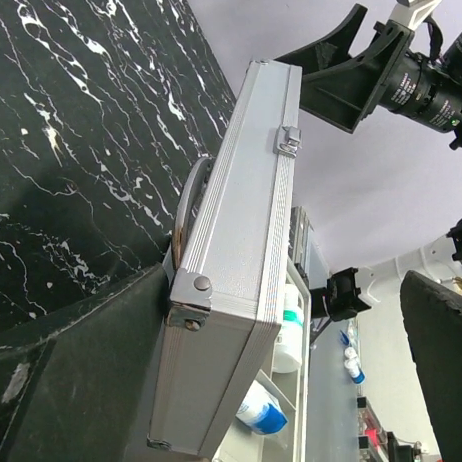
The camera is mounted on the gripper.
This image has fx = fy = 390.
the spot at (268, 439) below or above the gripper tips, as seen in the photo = below
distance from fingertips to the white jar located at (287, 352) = 11.1 inches
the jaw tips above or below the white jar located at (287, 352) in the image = above
